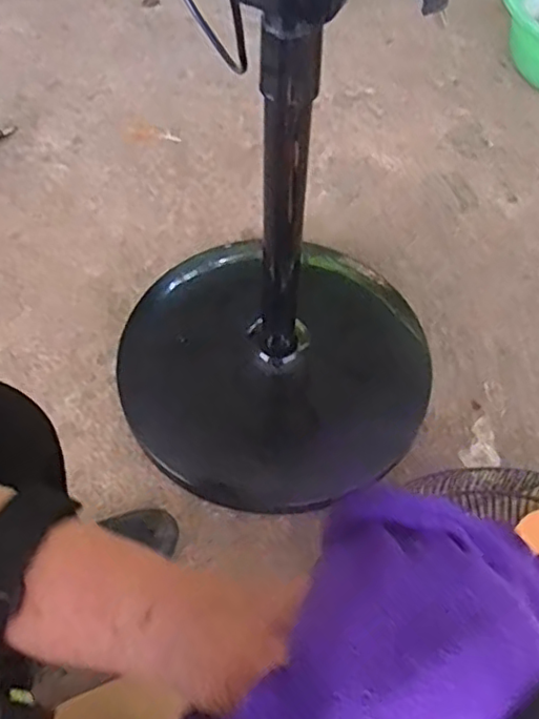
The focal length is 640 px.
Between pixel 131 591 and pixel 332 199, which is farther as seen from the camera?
pixel 332 199

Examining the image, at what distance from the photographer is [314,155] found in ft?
3.759

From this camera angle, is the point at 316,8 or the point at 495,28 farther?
the point at 495,28

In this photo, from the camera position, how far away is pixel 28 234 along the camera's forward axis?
1.054 metres

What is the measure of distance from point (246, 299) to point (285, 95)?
1.800ft

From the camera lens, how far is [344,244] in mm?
1043

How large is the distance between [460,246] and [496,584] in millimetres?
904

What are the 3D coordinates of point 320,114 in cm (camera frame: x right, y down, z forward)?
(9.8, -45.4, 120.6)

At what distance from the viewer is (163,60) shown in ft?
4.376

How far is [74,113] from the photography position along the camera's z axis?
4.026 ft

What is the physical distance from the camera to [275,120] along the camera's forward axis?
548mm

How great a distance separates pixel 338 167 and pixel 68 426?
63.4 cm

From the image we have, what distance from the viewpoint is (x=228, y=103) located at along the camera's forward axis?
4.093 ft

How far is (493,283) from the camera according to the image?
1.004 m

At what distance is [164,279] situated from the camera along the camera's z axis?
3.281 feet

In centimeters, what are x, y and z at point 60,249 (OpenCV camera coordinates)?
(-32.6, -17.1, 104.4)

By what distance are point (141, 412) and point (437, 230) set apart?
0.580 meters

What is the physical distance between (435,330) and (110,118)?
72.6 centimetres

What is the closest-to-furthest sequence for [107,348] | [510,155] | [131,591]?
[131,591], [107,348], [510,155]

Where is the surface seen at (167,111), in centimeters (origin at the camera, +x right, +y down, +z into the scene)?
(-18.8, -46.1, 123.8)

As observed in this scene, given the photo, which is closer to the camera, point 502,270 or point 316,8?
point 316,8

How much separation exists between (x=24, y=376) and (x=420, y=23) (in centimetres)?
114.0

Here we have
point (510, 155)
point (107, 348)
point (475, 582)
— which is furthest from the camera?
point (510, 155)
